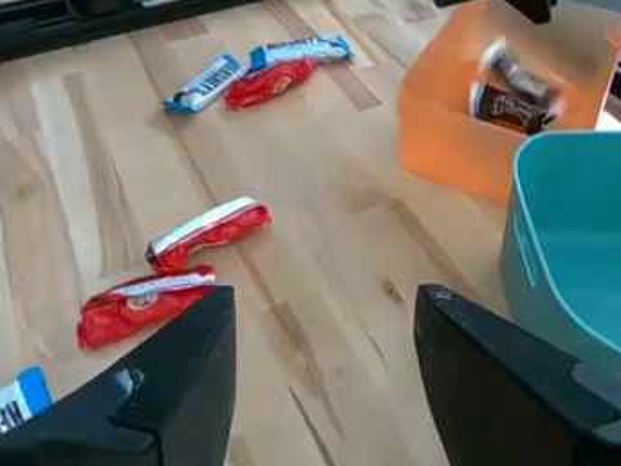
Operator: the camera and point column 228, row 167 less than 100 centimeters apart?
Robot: Yes.
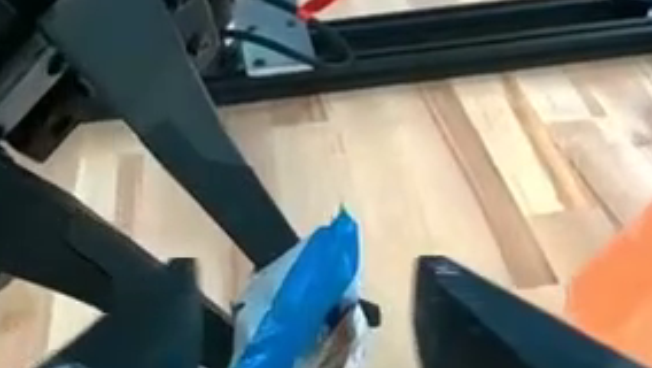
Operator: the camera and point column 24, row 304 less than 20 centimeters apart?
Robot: No.
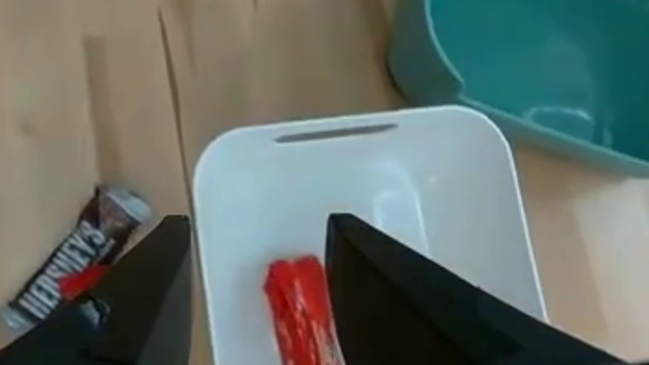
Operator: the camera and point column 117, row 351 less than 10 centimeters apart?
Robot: Yes.
